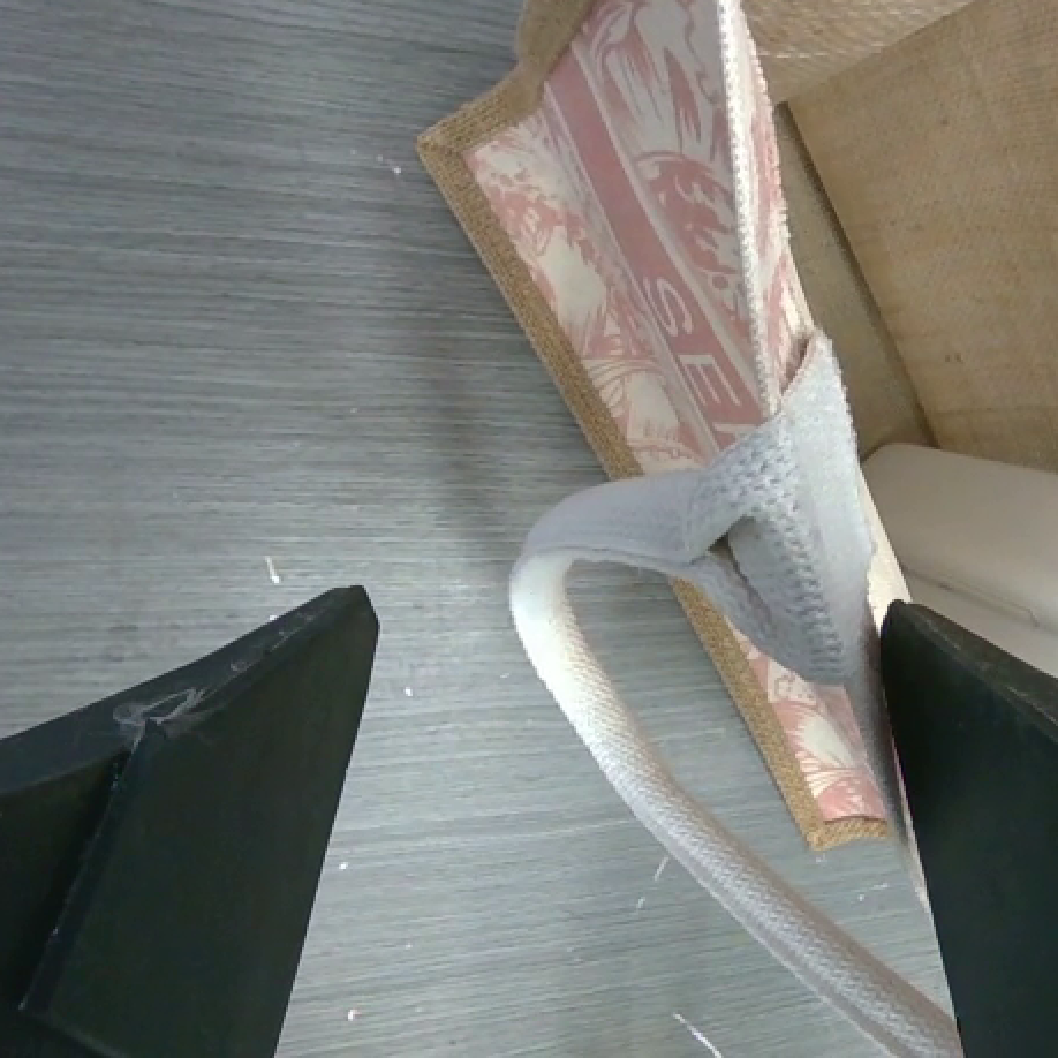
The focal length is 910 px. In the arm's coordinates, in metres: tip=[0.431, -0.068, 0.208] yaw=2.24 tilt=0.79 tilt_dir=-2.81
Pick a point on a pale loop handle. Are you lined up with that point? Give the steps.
Pale loop handle: at (759, 526)
Where the gripper would land if it went straight down: (464, 478)
Gap right in the picture ≈ 0.005 m
Gap up in the picture ≈ 0.020 m (as if seen from straight overhead; perspective puts the point's pixel below the landing spot)
Picture right, in the arm's axes = (cos(yaw), sin(yaw)) = (cos(2.24), sin(2.24)) = (-0.620, 0.784)
Picture up, in the arm's axes = (-sin(yaw), cos(yaw)) = (-0.784, -0.620)
Move = gap right × picture right + gap up × picture up = 0.005 × (-0.620, 0.784) + 0.020 × (-0.784, -0.620) = (-0.019, -0.008) m
New position = tip + move = (0.431, -0.068) + (-0.019, -0.008) = (0.412, -0.076) m
Length of the move = √((-0.019)² + (-0.008)²) = 0.021 m
Lined up (within 0.02 m)? 0.021 ≥ 0.02, so no
